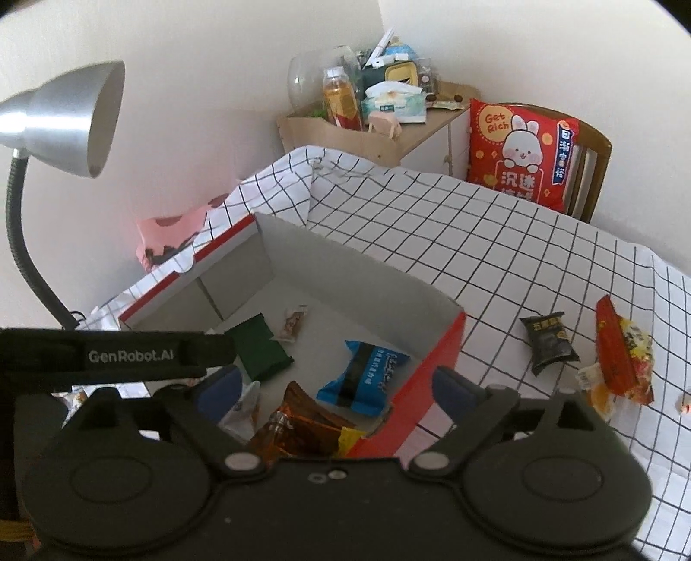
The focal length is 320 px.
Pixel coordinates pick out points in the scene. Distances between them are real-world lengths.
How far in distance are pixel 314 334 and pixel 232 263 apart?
0.436 ft

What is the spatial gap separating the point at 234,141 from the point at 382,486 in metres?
0.78

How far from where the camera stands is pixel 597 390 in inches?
8.54

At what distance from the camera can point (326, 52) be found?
630mm

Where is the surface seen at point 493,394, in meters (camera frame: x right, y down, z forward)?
(0.045, 0.029, 0.082)

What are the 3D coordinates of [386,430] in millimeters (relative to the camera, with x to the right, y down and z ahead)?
(32, 93, 203)

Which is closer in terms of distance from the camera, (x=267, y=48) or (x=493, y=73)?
(x=267, y=48)

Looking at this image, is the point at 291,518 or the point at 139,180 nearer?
the point at 291,518

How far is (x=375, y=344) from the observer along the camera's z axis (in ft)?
1.12

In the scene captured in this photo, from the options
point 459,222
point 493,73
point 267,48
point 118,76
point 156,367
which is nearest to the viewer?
point 156,367

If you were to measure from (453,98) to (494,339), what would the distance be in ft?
2.86

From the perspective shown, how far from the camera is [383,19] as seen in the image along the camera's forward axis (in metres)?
0.83

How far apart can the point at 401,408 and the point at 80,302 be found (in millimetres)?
667

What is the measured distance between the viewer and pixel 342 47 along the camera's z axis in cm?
64.9

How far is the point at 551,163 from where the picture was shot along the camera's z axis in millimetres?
745

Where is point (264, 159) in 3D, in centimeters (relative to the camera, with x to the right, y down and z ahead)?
(-19.2, -34.4, 75.6)

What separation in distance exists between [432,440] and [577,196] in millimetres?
977

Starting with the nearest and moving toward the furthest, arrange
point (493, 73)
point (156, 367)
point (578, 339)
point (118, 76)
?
point (156, 367), point (118, 76), point (578, 339), point (493, 73)

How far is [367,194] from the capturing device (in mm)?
555

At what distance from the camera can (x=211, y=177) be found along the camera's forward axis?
666mm

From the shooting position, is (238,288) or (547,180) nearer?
(238,288)

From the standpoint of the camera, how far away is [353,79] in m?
0.67

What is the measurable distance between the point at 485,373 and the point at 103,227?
27.32 inches
